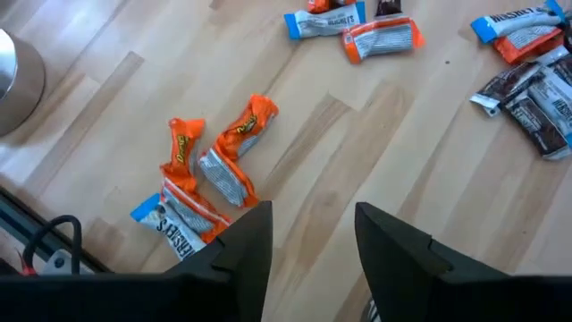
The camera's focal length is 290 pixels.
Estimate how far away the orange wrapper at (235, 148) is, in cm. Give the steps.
Physical size ≈ 9.5 cm
Edge pixels: (225, 195), (245, 108)
Size in the image = √((245 − 225)² + (195 − 108)²) = 89 px
Depth = focal length × physical size / size in the image = 290 × 9.5 / 89 = 31.0 cm
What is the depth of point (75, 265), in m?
0.241
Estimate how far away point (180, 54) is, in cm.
33.3
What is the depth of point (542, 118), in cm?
29.3
